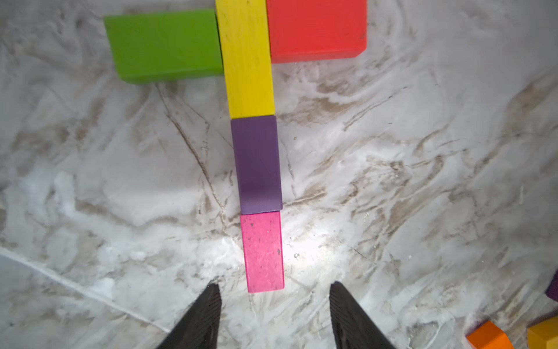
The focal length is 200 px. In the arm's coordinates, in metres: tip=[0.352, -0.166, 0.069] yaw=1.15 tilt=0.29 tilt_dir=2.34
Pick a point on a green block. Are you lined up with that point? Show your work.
Green block: pixel (165, 45)
Where the gripper would land: (268, 240)
Offset right in the image ≈ -0.058 m
Offset up in the image ≈ 0.118 m
Image right, in the arm's axes = (cos(yaw), sin(yaw)) = (cos(1.15), sin(1.15)) = (0.408, 0.913)
Image up, in the arm's axes = (-sin(yaw), cos(yaw)) = (-0.913, 0.408)
Move = offset right × image right + offset up × image up = -0.058 × (0.408, 0.913) + 0.118 × (-0.913, 0.408) = (-0.131, -0.005) m
Target = tip + move = (0.352, -0.166) + (-0.131, -0.005) = (0.221, -0.171) m
Length of the move = √((-0.131)² + (-0.005)²) = 0.131 m
Lined up (within 0.02 m)? 0.131 ≥ 0.02, so no
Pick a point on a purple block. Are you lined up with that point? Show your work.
Purple block: pixel (258, 164)
Where the gripper would land: (268, 240)
Offset right in the image ≈ -0.006 m
Offset up in the image ≈ 0.052 m
Image right, in the arm's axes = (cos(yaw), sin(yaw)) = (cos(1.15), sin(1.15)) = (0.408, 0.913)
Image up, in the arm's axes = (-sin(yaw), cos(yaw)) = (-0.913, 0.408)
Move = offset right × image right + offset up × image up = -0.006 × (0.408, 0.913) + 0.052 × (-0.913, 0.408) = (-0.050, 0.016) m
Target = tip + move = (0.352, -0.166) + (-0.050, 0.016) = (0.302, -0.150) m
Length of the move = √((-0.050)² + 0.016²) = 0.052 m
Lined up (within 0.02 m)? 0.052 ≥ 0.02, so no
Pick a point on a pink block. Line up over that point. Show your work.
Pink block: pixel (263, 252)
Where the gripper would land: (268, 240)
Offset right in the image ≈ -0.004 m
Offset up in the image ≈ -0.009 m
Image right, in the arm's axes = (cos(yaw), sin(yaw)) = (cos(1.15), sin(1.15)) = (0.408, 0.913)
Image up, in the arm's axes = (-sin(yaw), cos(yaw)) = (-0.913, 0.408)
Move = offset right × image right + offset up × image up = -0.004 × (0.408, 0.913) + (-0.009) × (-0.913, 0.408) = (0.007, -0.007) m
Target = tip + move = (0.352, -0.166) + (0.007, -0.007) = (0.359, -0.173) m
Length of the move = √(0.007² + (-0.007)²) = 0.010 m
Lined up before moving (within 0.02 m)? 0.010 < 0.02, so yes
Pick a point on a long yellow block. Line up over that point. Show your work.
Long yellow block: pixel (246, 57)
Where the gripper would land: (268, 240)
Offset right in the image ≈ -0.012 m
Offset up in the image ≈ 0.113 m
Image right, in the arm's axes = (cos(yaw), sin(yaw)) = (cos(1.15), sin(1.15)) = (0.408, 0.913)
Image up, in the arm's axes = (-sin(yaw), cos(yaw)) = (-0.913, 0.408)
Move = offset right × image right + offset up × image up = -0.012 × (0.408, 0.913) + 0.113 × (-0.913, 0.408) = (-0.108, 0.035) m
Target = tip + move = (0.352, -0.166) + (-0.108, 0.035) = (0.244, -0.131) m
Length of the move = √((-0.108)² + 0.035²) = 0.114 m
Lined up before moving (within 0.02 m)? 0.114 ≥ 0.02, so no
